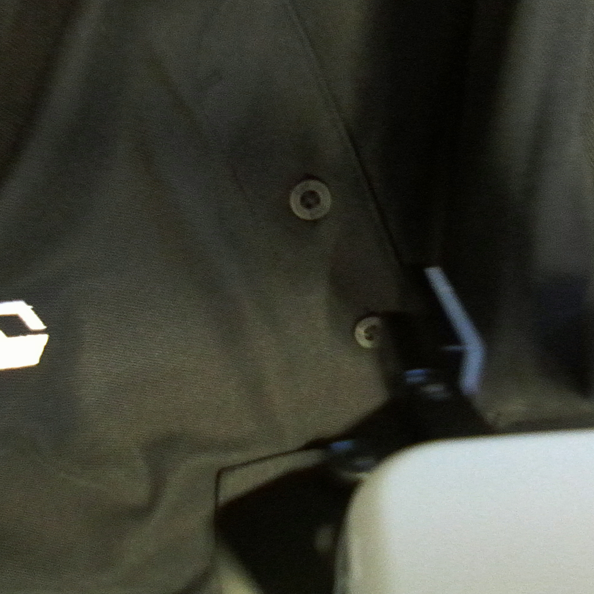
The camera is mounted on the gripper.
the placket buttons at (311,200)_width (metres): 0.012
